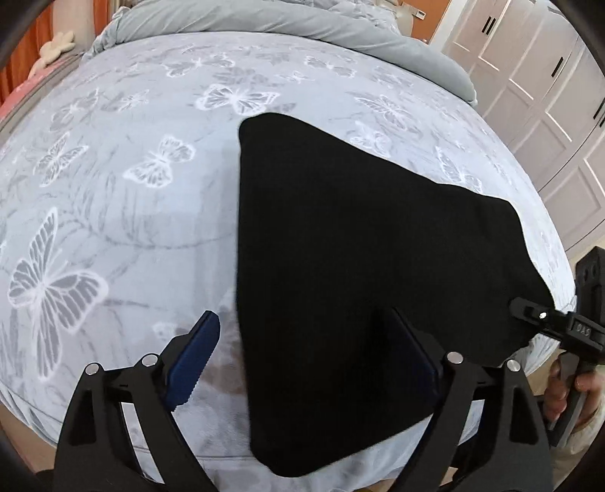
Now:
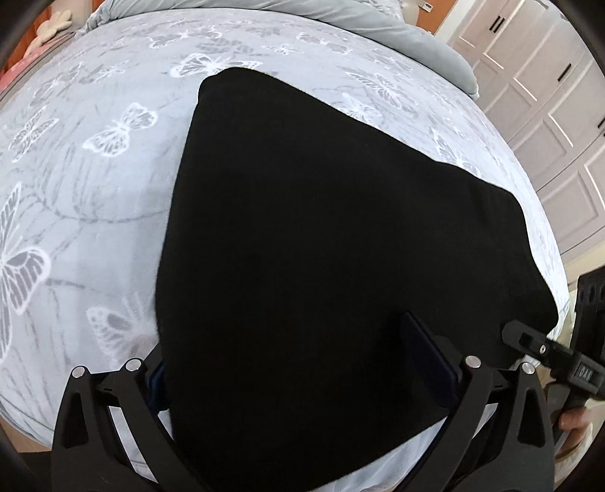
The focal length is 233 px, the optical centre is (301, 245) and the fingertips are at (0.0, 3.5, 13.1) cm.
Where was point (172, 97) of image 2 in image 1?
[205, 131]
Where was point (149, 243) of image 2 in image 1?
[209, 266]
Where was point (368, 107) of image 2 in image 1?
[378, 133]
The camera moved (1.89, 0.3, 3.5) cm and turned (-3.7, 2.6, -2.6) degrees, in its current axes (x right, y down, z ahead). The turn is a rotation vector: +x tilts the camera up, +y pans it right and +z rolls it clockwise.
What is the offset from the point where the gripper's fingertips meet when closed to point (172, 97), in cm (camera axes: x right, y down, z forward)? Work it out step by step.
Match in image 1: (205, 131)
Lens distortion: too large to triangulate
Depth by eye ≈ 17.4 cm
Right of the camera ≈ -13.0 cm
Down from the camera ≈ -15.0 cm
From the fingertips = (right, down, depth) - fingertips = (-13.0, -15.0, 17.4) - (0.0, 3.5, 13.1) = (-13.0, -18.5, 4.3) cm
Between the fingers? no
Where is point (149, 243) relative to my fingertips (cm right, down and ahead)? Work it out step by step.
Match in image 1: (209, 266)
Lens distortion: too large to triangulate
Depth by eye ≈ 11.8 cm
Right of the camera ≈ -9.0 cm
Down from the camera ≈ -0.2 cm
From the fingertips = (right, down, depth) - fingertips = (-9.0, -0.2, 11.8) - (0.0, 3.5, 13.1) = (-9.0, -3.7, -1.3) cm
Between the fingers? no
